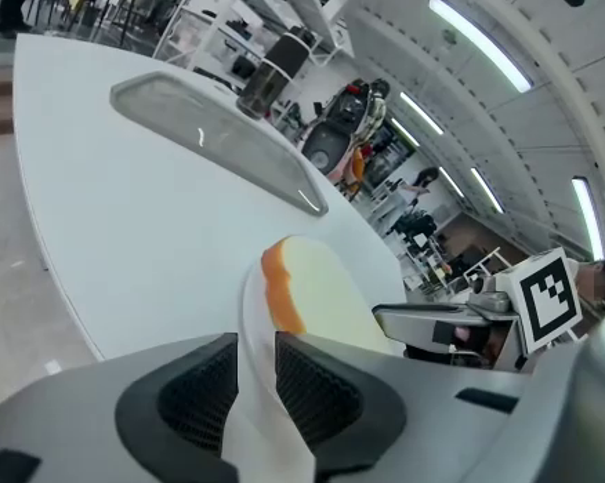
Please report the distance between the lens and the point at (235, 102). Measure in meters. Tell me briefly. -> From where the picture was taken, the point at (235, 102) is about 0.459 meters away.
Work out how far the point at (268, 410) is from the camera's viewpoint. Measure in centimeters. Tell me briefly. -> From where the picture was taken, the point at (268, 410) is about 10.0 centimeters away.
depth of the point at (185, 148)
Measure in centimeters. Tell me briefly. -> The camera sees the point at (185, 148) at a depth of 19.7 centimeters.
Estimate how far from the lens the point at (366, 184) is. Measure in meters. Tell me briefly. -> From where the picture was taken, the point at (366, 184) is about 4.708 meters away.
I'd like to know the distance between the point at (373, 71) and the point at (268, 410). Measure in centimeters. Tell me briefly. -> The point at (268, 410) lies at a distance from the point at (373, 71) of about 537.6 centimeters.
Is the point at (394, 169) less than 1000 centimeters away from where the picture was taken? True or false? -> True
